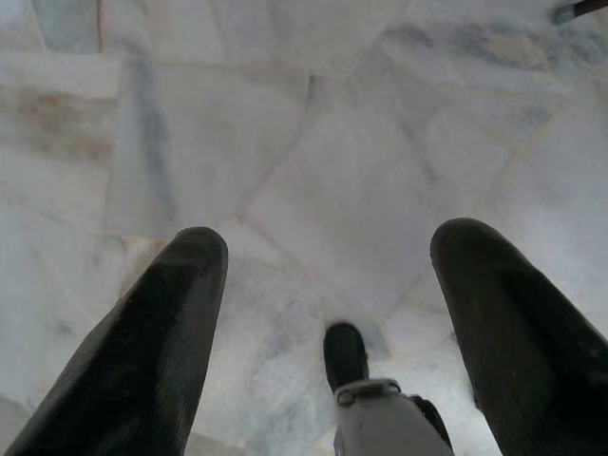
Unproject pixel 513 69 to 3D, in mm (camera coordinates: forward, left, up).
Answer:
(673, -362, 279)

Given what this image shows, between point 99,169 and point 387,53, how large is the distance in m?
0.56

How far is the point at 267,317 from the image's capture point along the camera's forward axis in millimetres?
666

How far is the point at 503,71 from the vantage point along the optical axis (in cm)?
67.4

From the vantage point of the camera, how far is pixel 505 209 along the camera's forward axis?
66.1cm

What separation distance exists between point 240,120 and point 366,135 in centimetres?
22.4

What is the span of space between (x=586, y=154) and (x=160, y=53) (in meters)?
0.78

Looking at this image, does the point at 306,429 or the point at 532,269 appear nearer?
the point at 532,269

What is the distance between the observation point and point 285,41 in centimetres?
69.1

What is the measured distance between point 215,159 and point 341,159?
224 mm

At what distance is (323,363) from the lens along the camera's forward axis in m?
0.66

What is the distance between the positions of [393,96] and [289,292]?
388 mm

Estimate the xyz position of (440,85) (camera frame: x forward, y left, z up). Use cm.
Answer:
(67.5, -23.3, 25.1)

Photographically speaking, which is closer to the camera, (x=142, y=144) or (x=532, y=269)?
(x=532, y=269)

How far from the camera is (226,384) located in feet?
2.18

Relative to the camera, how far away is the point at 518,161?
665 mm

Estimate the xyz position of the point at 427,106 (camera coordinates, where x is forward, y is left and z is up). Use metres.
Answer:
(0.674, -0.209, 0.213)

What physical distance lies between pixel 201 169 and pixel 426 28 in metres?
0.47

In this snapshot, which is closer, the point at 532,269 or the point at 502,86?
the point at 532,269

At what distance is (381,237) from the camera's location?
2.182ft

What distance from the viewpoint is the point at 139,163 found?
2.282 feet
